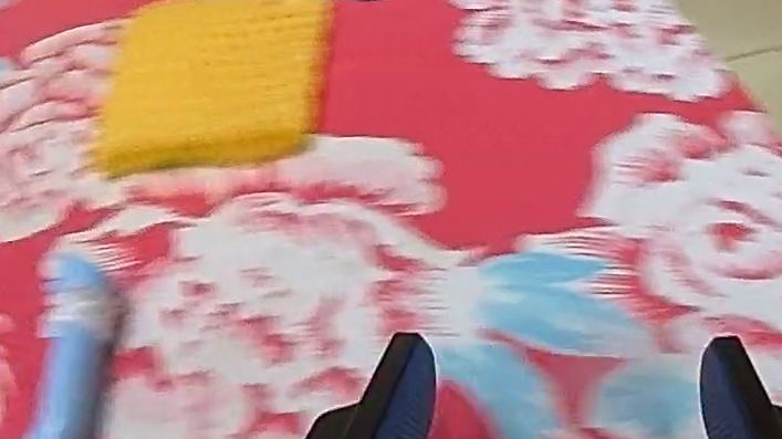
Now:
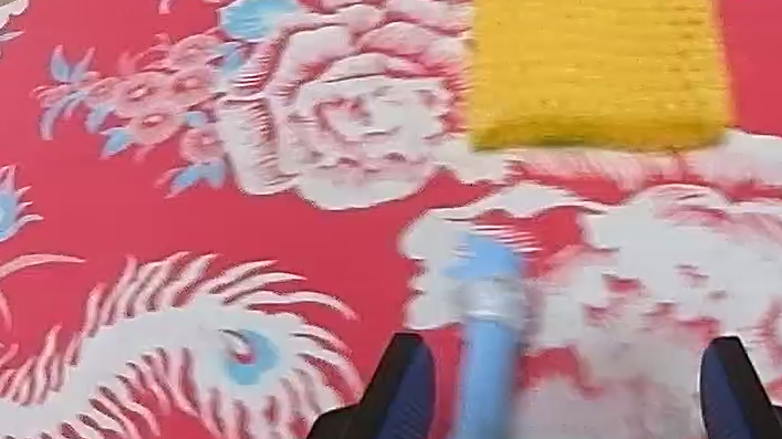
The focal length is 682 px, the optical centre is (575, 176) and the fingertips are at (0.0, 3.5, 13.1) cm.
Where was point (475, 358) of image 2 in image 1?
[58, 360]
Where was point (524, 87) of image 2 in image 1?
[137, 119]
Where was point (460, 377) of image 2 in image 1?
[45, 376]
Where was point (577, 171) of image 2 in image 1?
[179, 190]
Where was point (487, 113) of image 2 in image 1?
[108, 145]
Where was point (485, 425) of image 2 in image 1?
[60, 416]
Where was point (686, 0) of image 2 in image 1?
[299, 16]
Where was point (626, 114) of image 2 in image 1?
[214, 132]
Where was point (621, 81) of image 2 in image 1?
[216, 102]
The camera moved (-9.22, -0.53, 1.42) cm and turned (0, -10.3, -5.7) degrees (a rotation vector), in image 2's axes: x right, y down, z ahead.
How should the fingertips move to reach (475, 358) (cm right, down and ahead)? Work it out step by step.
Same point in image 1: (58, 360)
Lens distortion: too large to triangulate
Depth: about 14.5 cm
Right of the camera = (x - centre x) * depth / focal length = (475 - 575) * 14.5 / 682 = -2.1 cm
Down from the camera = (y - centre y) * depth / focal length = (358 - 176) * 14.5 / 682 = 3.9 cm
Offset = (right, down, depth) - fingertips = (-2.1, 3.9, 14.5) - (0.0, 3.5, 13.1) = (-2.1, 0.4, 1.4) cm
Would closing now pinch that exact spot? maybe
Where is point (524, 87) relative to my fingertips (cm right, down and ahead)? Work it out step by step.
Same point in image 1: (137, 119)
Lens distortion: too large to triangulate
Depth: about 20.0 cm
Right of the camera = (x - centre x) * depth / focal length = (524 - 575) * 20.0 / 682 = -1.5 cm
Down from the camera = (y - centre y) * depth / focal length = (87 - 176) * 20.0 / 682 = -2.6 cm
Offset = (right, down, depth) - fingertips = (-1.5, -2.6, 20.0) - (0.0, 3.5, 13.1) = (-1.5, -6.1, 6.9) cm
Would closing now pinch that exact spot? no
